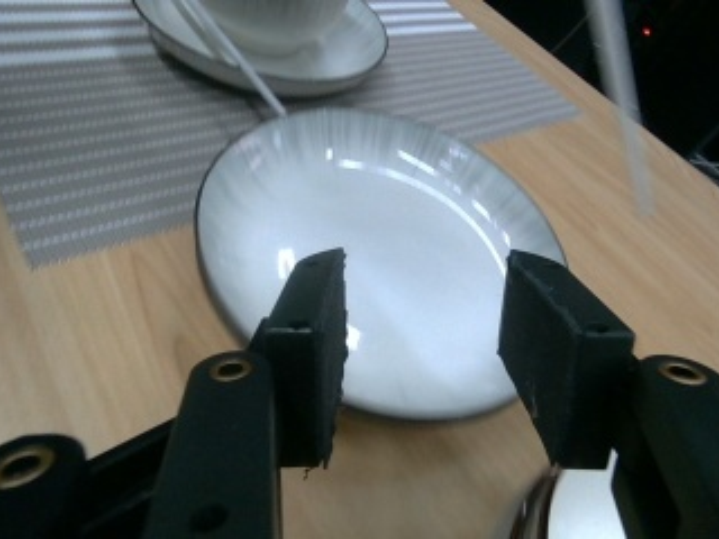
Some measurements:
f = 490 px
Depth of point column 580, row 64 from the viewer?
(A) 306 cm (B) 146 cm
(B)
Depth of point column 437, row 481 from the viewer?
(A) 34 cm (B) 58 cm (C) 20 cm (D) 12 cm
(C)
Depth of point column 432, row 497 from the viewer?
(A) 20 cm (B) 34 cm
(A)
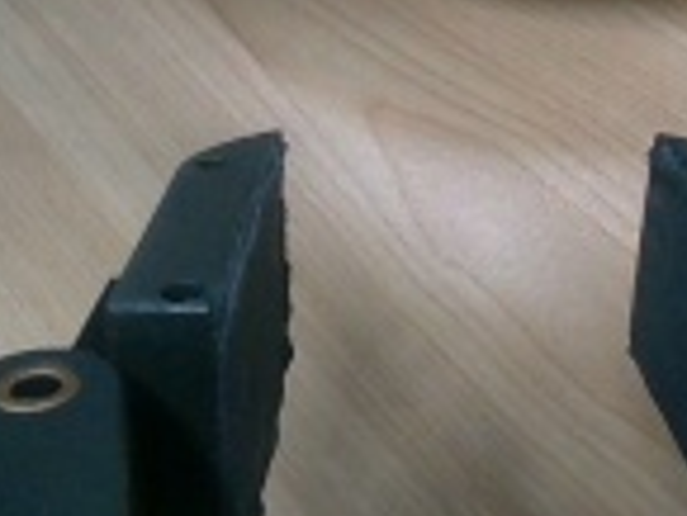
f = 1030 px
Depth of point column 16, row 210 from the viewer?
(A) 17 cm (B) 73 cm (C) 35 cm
(A)
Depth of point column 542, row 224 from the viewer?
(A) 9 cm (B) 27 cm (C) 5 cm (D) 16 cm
(D)
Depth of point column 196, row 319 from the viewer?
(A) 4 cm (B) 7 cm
(B)
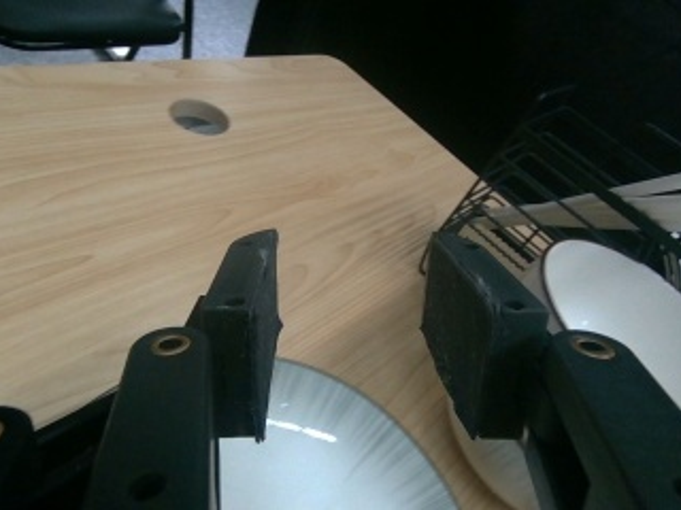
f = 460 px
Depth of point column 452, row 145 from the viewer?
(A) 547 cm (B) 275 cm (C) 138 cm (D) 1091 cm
(C)
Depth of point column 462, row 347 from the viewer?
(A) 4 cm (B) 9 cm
(B)
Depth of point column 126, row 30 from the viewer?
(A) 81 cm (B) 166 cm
(A)
